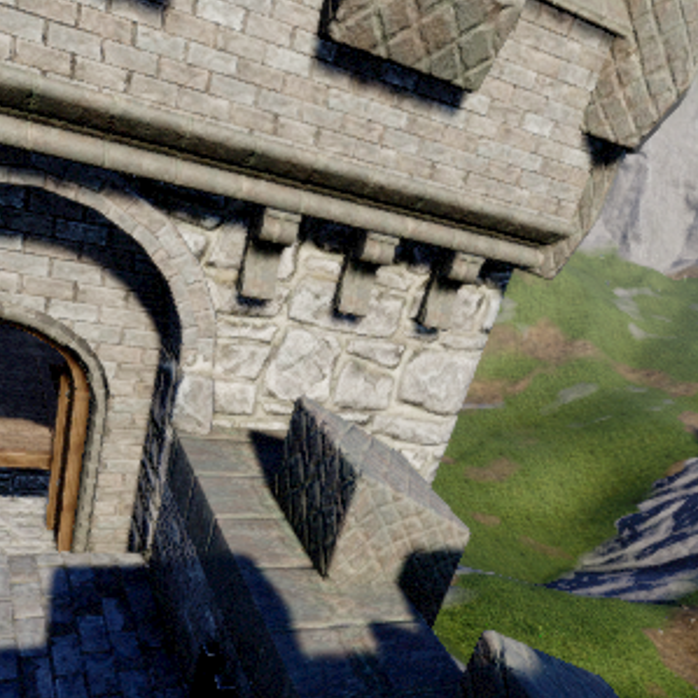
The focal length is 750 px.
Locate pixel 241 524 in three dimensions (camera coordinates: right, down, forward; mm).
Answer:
(-887, 1476, 6029)

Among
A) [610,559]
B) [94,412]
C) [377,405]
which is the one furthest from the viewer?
[610,559]

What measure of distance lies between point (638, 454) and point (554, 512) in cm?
868

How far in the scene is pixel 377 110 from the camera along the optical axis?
663cm

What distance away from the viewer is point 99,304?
7.51 m

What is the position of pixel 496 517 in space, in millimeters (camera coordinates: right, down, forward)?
(9200, 10672, 45247)

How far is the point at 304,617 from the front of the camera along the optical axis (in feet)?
16.7

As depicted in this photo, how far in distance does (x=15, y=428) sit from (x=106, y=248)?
15.4ft

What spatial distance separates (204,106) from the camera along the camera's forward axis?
240 inches

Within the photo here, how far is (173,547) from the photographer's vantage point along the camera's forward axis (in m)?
7.02

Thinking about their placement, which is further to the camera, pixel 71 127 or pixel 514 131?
pixel 514 131

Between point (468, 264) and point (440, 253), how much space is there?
0.34m

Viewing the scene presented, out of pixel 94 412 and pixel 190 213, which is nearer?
pixel 190 213

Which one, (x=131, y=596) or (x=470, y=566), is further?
(x=470, y=566)

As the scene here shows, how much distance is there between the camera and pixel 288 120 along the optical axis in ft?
20.9

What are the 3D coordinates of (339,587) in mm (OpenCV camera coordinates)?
(-72, 1868, 5557)

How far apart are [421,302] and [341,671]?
4363 millimetres

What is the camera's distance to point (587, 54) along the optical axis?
23.7 feet

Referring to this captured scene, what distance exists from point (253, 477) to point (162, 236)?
2.22m

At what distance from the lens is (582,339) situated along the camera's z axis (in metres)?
69.1

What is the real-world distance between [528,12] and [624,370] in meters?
64.8

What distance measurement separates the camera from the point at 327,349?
786 centimetres

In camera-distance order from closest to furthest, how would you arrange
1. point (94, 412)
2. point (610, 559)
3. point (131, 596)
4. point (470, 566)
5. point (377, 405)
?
point (131, 596) → point (94, 412) → point (377, 405) → point (470, 566) → point (610, 559)
